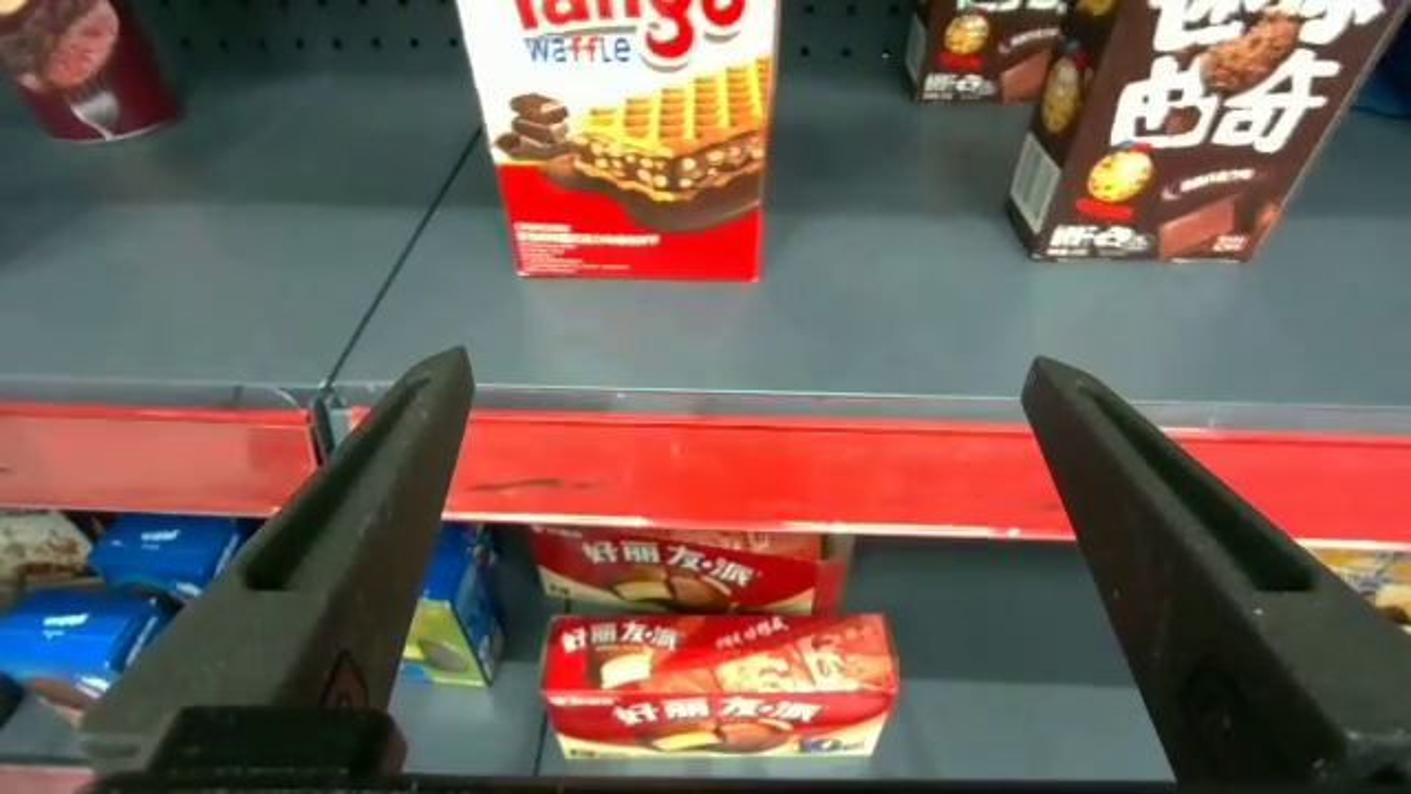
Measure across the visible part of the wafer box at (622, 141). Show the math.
True size: about 9.9 cm
Edge pixels: (490, 141), (766, 141)
Size in the image = 766 - 490 = 276 px
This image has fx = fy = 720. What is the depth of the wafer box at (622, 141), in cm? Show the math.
Depth = focal length * true size / size in the image = 720 * 9.9 / 276 = 25.8 cm
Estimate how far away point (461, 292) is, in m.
0.295
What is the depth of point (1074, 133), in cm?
26.8
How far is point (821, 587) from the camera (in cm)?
58.9
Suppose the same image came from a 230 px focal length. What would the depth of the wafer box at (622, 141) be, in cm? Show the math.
Depth = focal length * true size / size in the image = 230 * 9.9 / 276 = 8.2 cm
